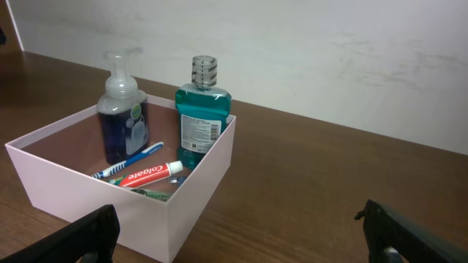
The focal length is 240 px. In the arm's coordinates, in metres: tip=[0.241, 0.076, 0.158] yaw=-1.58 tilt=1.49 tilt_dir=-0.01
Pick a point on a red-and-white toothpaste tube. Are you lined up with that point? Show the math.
Red-and-white toothpaste tube: at (159, 172)
Going straight down, the gripper lands: below the picture
Gap right in the picture ≈ -0.091 m
Gap up in the picture ≈ 0.205 m
Picture right, in the arm's axes = (cos(yaw), sin(yaw)) = (cos(-1.58), sin(-1.58)) = (-0.009, -1.000)
Picture up, in the arm's axes = (-sin(yaw), cos(yaw)) = (1.000, -0.009)
Move = gap right × picture right + gap up × picture up = -0.091 × (-0.009, -1.000) + 0.205 × (1.000, -0.009) = (0.206, 0.089) m
New position = tip + move = (0.241, 0.076) + (0.206, 0.089) = (0.447, 0.165) m
Distance to move = √(0.206² + 0.089²) = 0.224 m
Lined up (within 0.02 m)? 0.224 ≥ 0.02, so no
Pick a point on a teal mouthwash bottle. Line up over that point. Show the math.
Teal mouthwash bottle: at (202, 99)
Going straight down, the gripper lands: below the picture
Gap right in the picture ≈ -0.038 m
Gap up in the picture ≈ 0.230 m
Picture right, in the arm's axes = (cos(yaw), sin(yaw)) = (cos(-1.58), sin(-1.58)) = (-0.009, -1.000)
Picture up, in the arm's axes = (-sin(yaw), cos(yaw)) = (1.000, -0.009)
Move = gap right × picture right + gap up × picture up = -0.038 × (-0.009, -1.000) + 0.230 × (1.000, -0.009) = (0.230, 0.036) m
New position = tip + move = (0.241, 0.076) + (0.230, 0.036) = (0.471, 0.112) m
Distance to move = √(0.230² + 0.036²) = 0.233 m
Lined up before moving (within 0.02 m)? 0.233 ≥ 0.02, so no
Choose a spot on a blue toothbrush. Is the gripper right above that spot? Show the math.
Blue toothbrush: at (118, 167)
Going straight down, the gripper lands: below the picture
Gap right in the picture ≈ -0.157 m
Gap up in the picture ≈ 0.216 m
Picture right, in the arm's axes = (cos(yaw), sin(yaw)) = (cos(-1.58), sin(-1.58)) = (-0.009, -1.000)
Picture up, in the arm's axes = (-sin(yaw), cos(yaw)) = (1.000, -0.009)
Move = gap right × picture right + gap up × picture up = -0.157 × (-0.009, -1.000) + 0.216 × (1.000, -0.009) = (0.217, 0.155) m
New position = tip + move = (0.241, 0.076) + (0.217, 0.155) = (0.458, 0.231) m
Distance to move = √(0.217² + 0.155²) = 0.267 m
Lined up (within 0.02 m)? 0.267 ≥ 0.02, so no
